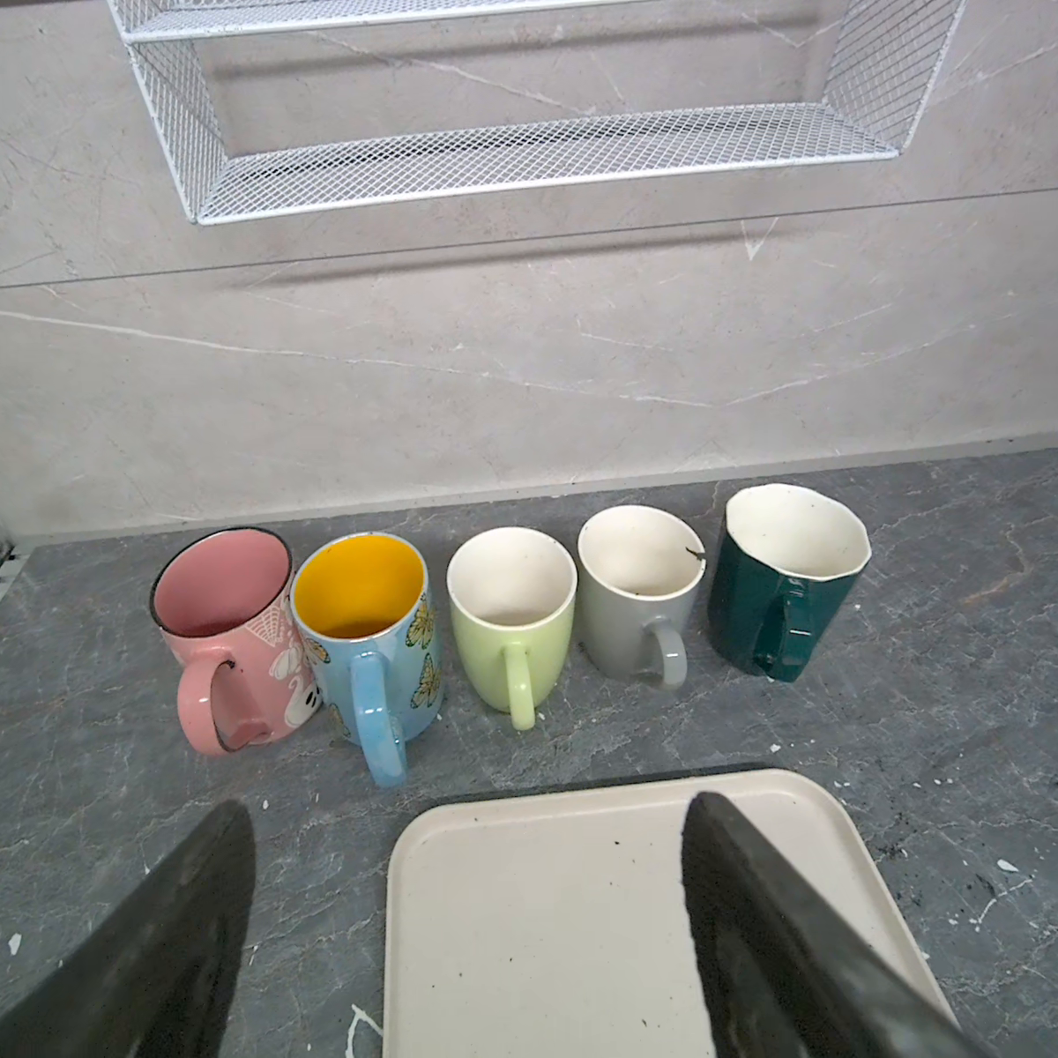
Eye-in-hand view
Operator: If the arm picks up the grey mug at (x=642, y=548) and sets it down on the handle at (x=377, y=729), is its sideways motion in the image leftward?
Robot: Yes.
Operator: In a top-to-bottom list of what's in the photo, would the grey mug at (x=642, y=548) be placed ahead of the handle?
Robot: Yes.
